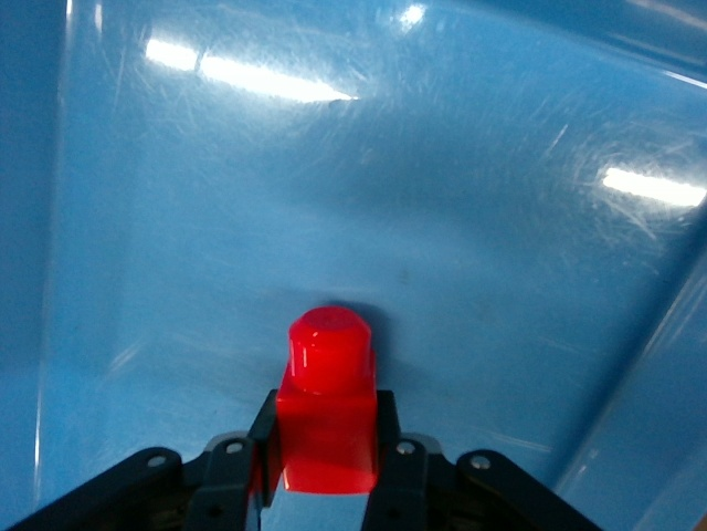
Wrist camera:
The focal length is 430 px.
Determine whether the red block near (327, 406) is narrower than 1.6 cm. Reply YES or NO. NO
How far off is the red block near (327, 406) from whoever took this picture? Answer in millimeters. 132 mm
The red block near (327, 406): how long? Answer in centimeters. 6.0 cm
